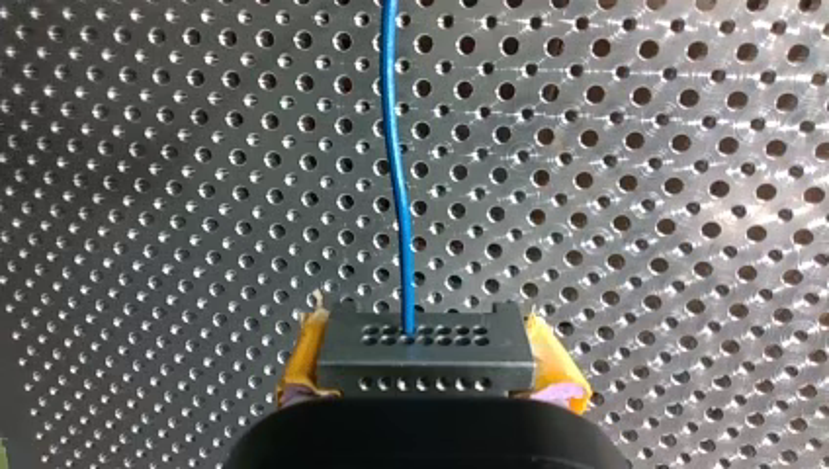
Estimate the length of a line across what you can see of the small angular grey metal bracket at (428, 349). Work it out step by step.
Actual size ≈ 4.3 cm
Opposite edges: (321, 349), (530, 349)
Apparent size = 530 - 321 = 209 px
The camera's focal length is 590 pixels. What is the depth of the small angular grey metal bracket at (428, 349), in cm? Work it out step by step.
Depth = focal length × actual size / apparent size = 590 × 4.3 / 209 = 12.1 cm
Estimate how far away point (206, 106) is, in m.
0.31
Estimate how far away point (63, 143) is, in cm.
33.6
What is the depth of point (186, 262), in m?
0.34
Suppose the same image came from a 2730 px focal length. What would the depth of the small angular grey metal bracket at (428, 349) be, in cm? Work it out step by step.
Depth = focal length × actual size / apparent size = 2730 × 4.3 / 209 = 56.2 cm
